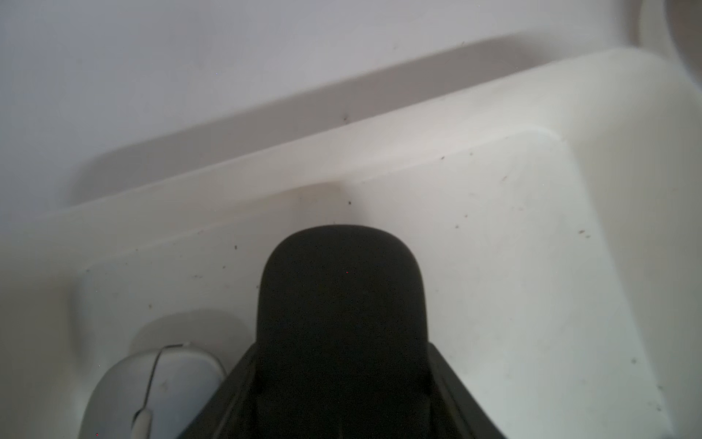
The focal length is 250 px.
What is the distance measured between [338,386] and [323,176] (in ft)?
0.259

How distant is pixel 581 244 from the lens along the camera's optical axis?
0.117m

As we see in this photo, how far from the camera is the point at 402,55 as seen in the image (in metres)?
0.128

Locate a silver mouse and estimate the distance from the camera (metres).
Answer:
(152, 395), 0.092 metres

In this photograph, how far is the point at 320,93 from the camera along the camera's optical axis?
0.126 metres

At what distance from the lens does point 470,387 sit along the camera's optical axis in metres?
0.111

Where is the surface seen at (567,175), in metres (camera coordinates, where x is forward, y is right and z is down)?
(0.120, 0.108, -0.018)

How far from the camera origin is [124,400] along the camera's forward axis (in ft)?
0.303

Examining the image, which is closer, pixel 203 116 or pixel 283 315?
pixel 283 315

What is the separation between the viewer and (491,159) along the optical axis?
12.0 centimetres

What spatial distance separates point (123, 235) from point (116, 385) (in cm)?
5.5

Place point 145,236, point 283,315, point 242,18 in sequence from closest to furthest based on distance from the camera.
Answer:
point 283,315
point 145,236
point 242,18

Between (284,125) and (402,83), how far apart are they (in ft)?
0.207

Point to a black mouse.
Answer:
[342, 296]

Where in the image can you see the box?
(532, 228)

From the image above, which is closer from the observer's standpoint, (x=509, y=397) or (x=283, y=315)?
(x=283, y=315)

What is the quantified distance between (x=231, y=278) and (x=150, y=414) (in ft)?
0.168

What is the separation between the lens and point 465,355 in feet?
0.369

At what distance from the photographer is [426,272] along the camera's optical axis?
0.116 metres

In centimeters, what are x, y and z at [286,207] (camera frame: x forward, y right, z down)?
(11.7, -2.9, -0.3)
